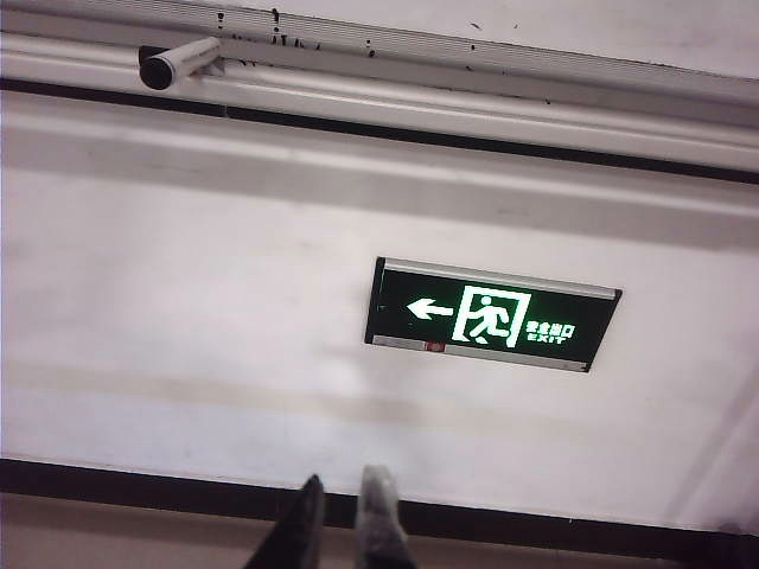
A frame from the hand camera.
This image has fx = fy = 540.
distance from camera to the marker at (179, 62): 30.5 cm.
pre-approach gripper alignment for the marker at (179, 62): 11.3 cm to the left; 2.8 cm up.
